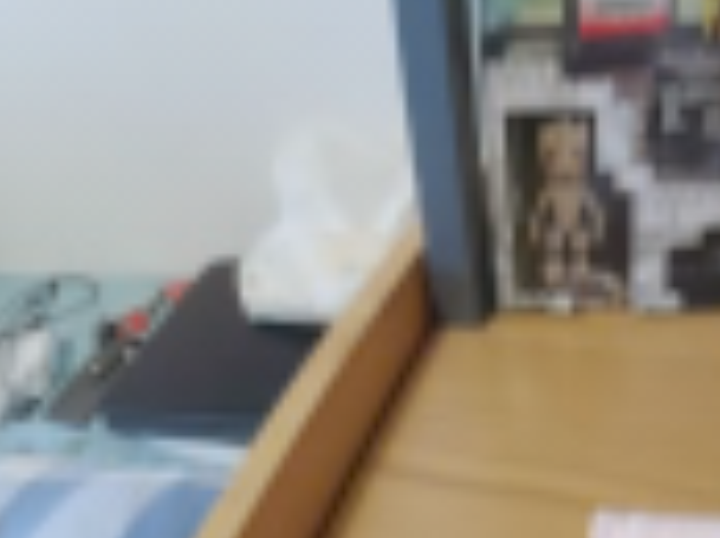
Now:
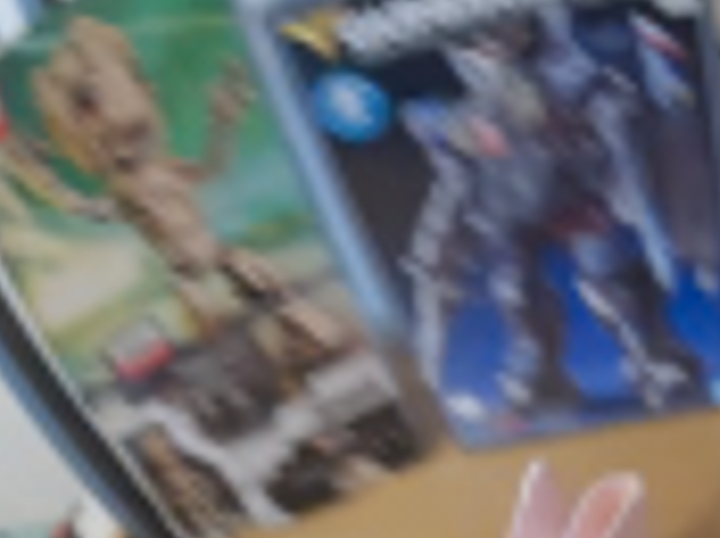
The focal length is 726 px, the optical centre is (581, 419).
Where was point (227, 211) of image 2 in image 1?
out of view
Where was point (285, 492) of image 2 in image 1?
[690, 270]
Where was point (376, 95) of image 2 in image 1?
out of view
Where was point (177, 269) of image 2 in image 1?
out of view
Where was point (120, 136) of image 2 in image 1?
out of view
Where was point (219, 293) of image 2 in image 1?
out of view
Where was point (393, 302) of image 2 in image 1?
out of view
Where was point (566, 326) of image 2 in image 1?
out of view
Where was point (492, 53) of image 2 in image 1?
out of view
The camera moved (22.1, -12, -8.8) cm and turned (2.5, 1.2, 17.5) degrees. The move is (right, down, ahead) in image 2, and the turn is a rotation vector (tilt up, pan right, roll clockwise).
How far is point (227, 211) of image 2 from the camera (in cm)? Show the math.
In image 1: out of view, so can't triangulate
Depth by eye ≈ 34.6 cm
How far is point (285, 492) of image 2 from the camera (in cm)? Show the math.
In image 1: (690, 270)
Lens distortion: too large to triangulate
Depth by eye ≈ 45.3 cm
